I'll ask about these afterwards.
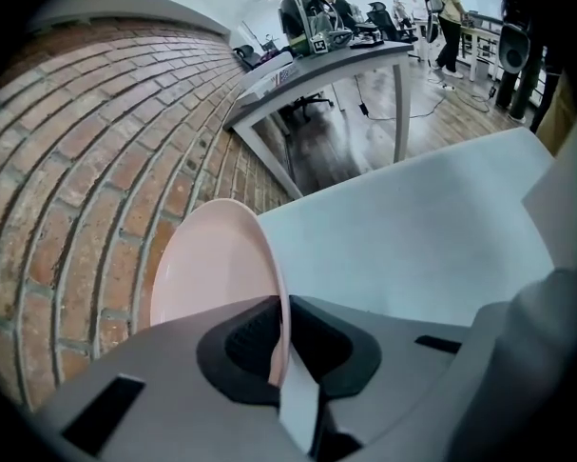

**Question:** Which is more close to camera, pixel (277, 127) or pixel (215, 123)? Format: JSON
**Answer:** {"value": "pixel (215, 123)"}

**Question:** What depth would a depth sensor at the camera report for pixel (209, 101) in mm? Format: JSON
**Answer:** {"value_mm": 432}

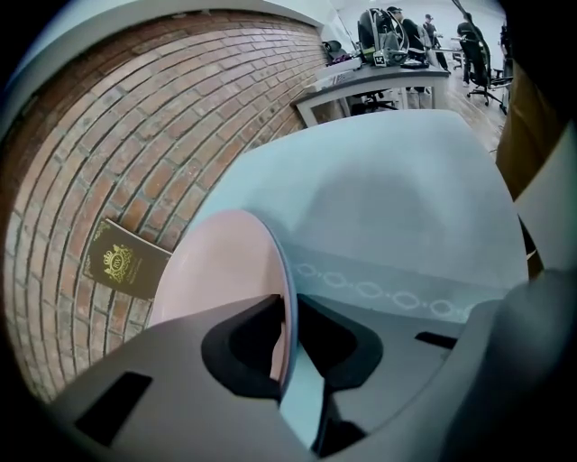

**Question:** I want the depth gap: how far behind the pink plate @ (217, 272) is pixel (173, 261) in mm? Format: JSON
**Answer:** {"value_mm": 29}

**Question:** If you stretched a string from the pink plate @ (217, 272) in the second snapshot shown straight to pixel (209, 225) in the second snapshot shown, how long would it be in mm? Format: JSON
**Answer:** {"value_mm": 71}

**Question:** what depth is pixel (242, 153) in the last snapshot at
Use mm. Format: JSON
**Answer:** {"value_mm": 491}

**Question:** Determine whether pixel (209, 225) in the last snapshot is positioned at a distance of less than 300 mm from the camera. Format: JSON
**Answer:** {"value": true}

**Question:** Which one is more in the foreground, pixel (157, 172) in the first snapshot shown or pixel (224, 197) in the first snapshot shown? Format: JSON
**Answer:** {"value": "pixel (157, 172) in the first snapshot shown"}

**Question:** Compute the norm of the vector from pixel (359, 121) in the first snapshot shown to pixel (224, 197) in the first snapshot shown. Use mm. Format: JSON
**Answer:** {"value_mm": 1563}

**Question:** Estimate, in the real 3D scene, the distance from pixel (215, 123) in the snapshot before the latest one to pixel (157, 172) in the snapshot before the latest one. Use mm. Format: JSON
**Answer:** {"value_mm": 368}

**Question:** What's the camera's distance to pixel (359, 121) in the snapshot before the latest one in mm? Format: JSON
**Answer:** {"value_mm": 1174}

